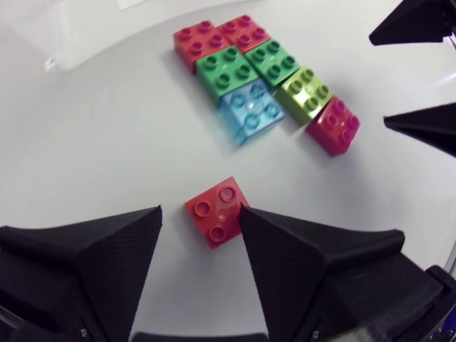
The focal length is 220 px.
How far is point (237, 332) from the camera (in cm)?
11.8
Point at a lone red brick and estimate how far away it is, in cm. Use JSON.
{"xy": [217, 211], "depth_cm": 11.7}
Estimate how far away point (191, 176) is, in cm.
14.0
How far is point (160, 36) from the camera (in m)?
0.162
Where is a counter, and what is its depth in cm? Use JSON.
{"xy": [47, 142], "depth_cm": 14.3}
